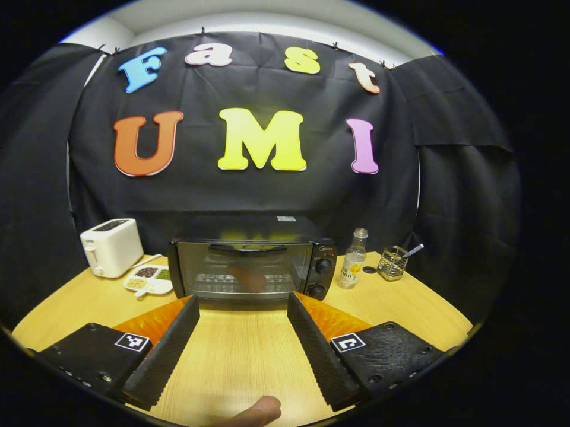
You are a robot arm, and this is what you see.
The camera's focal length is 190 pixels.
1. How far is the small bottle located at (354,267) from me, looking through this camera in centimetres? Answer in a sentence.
By my estimate, the small bottle located at (354,267) is 44.4 centimeters from the camera.
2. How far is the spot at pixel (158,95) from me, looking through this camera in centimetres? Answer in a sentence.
By my estimate, the spot at pixel (158,95) is 49.6 centimeters from the camera.
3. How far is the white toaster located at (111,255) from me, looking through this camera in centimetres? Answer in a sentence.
By my estimate, the white toaster located at (111,255) is 33.6 centimeters from the camera.
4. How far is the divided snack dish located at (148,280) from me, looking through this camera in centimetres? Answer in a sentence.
By my estimate, the divided snack dish located at (148,280) is 37.8 centimeters from the camera.
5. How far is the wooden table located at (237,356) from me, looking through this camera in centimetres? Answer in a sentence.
By my estimate, the wooden table located at (237,356) is 23.4 centimeters from the camera.
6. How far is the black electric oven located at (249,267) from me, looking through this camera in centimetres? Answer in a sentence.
By my estimate, the black electric oven located at (249,267) is 34.2 centimeters from the camera.
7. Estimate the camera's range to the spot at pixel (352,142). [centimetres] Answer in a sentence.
The z-distance from the camera to the spot at pixel (352,142) is 72.7 centimeters.
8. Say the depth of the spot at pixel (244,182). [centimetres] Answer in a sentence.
The spot at pixel (244,182) appears at a camera distance of 66.4 centimeters.
